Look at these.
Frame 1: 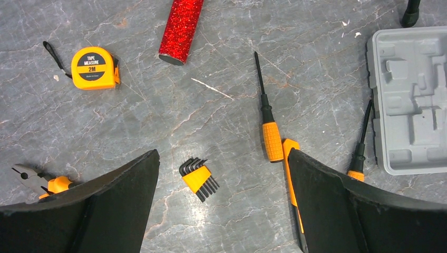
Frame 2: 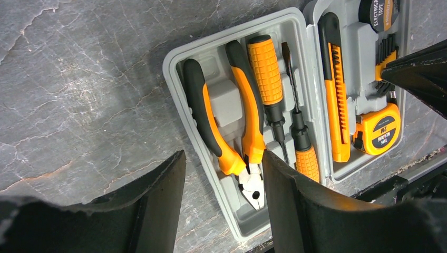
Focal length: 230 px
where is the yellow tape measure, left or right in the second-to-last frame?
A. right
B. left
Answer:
B
